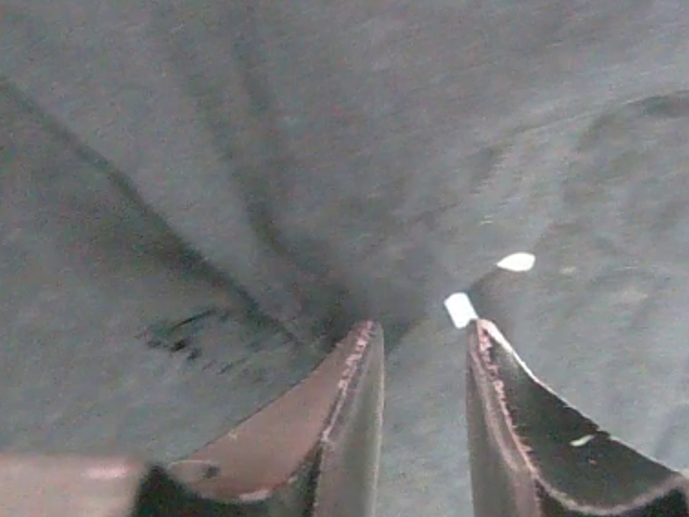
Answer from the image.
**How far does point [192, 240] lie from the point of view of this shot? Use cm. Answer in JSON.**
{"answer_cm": 14.3}

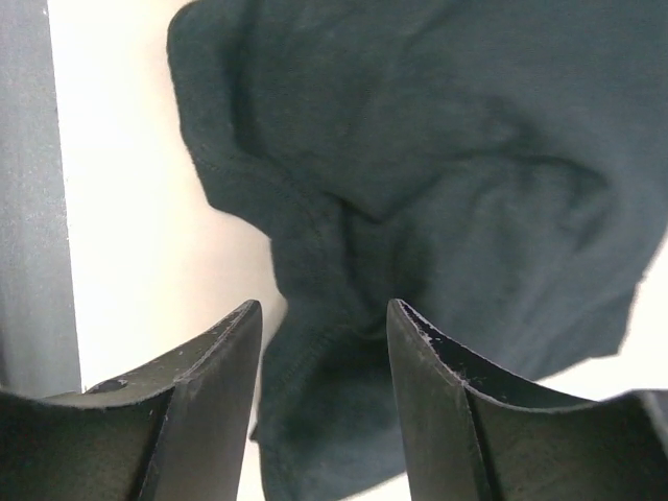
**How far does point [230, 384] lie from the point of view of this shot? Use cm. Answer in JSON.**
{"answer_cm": 10.0}

